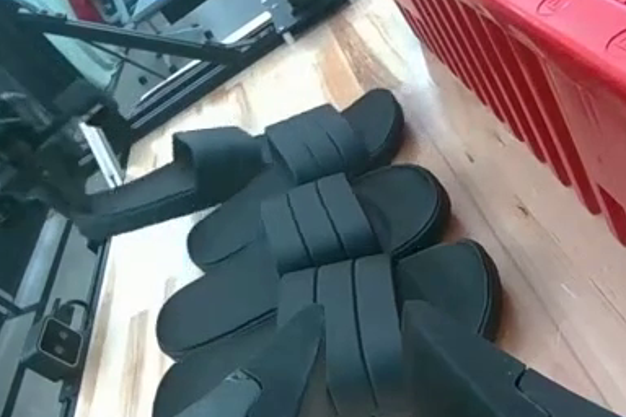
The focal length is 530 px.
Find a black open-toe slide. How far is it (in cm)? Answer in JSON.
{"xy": [330, 142], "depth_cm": 45.0}
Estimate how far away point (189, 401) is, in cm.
36.9
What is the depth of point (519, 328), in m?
0.315
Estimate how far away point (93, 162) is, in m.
0.832
